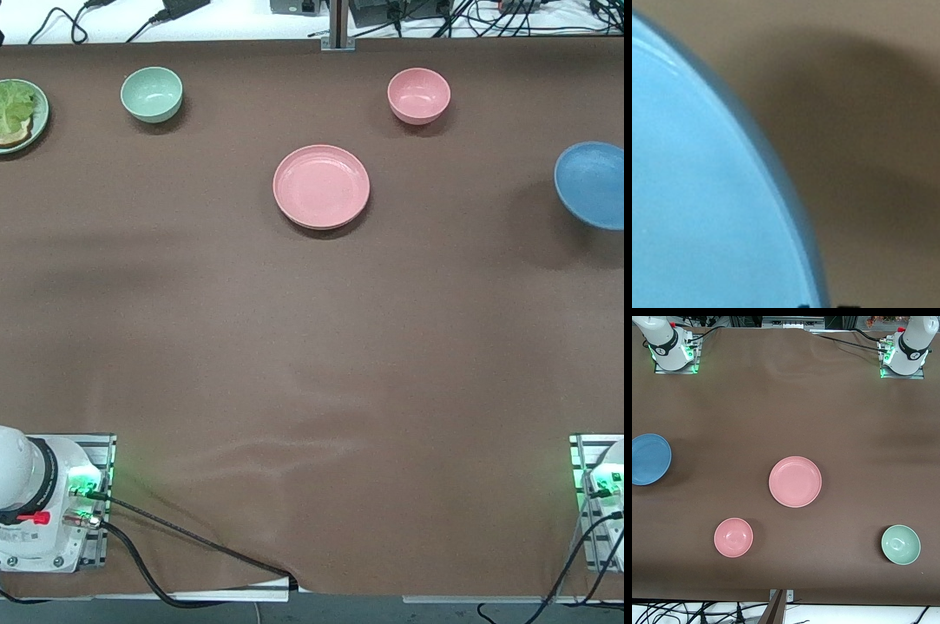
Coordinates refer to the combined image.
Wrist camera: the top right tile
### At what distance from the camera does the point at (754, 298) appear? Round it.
17 centimetres

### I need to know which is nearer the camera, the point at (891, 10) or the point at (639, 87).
the point at (639, 87)

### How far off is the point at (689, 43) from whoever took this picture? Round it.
28 centimetres

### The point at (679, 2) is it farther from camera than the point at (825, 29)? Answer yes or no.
yes

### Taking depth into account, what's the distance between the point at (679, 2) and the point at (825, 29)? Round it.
8 centimetres

